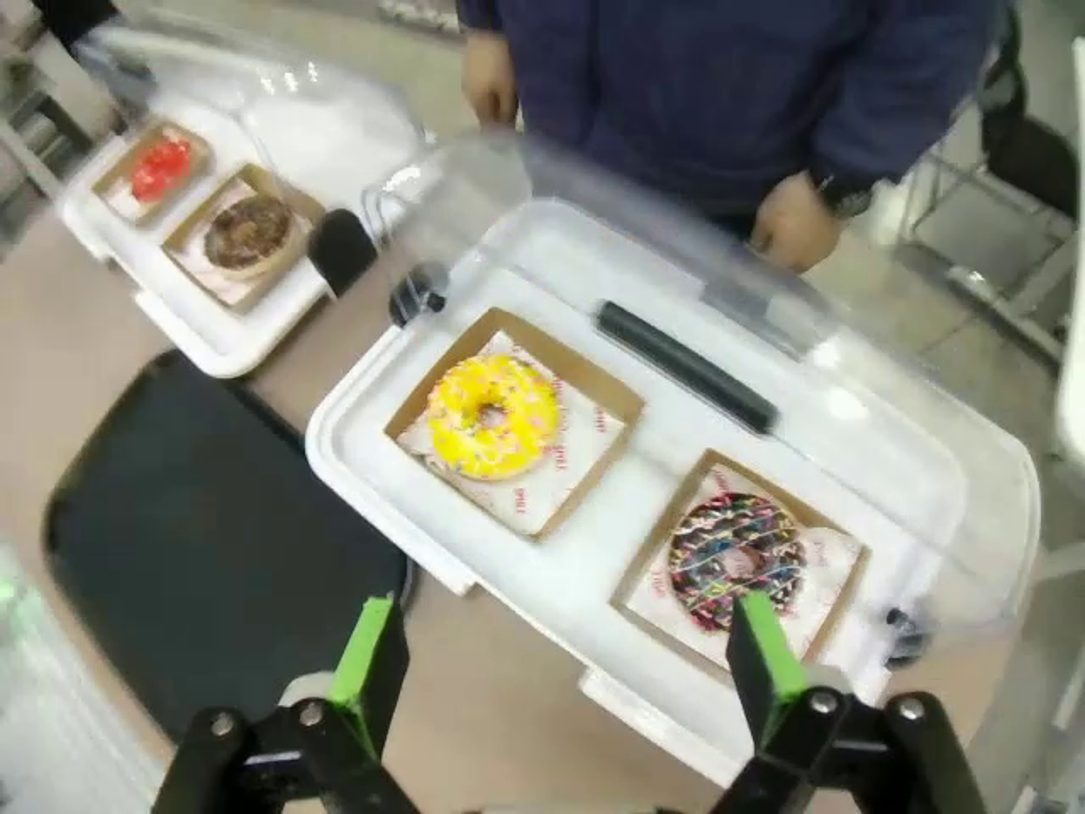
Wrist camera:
- how wide is the yellow donut, more than 0.1 m?
- No.
